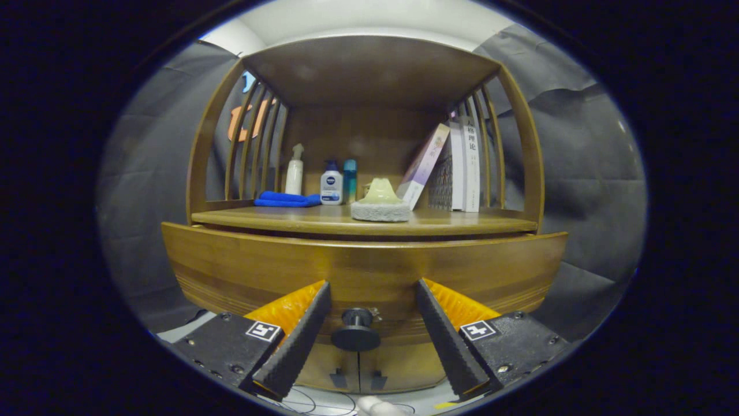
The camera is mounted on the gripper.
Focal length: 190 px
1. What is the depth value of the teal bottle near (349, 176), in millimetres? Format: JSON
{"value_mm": 500}
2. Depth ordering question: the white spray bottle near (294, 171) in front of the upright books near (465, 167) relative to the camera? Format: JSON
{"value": false}
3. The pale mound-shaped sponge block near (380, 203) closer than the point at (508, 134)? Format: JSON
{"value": true}
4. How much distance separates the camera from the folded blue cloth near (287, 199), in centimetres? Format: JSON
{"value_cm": 38.4}
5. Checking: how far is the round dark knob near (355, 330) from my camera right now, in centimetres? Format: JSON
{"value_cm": 10.3}
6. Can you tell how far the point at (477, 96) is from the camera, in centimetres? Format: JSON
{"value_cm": 32.0}
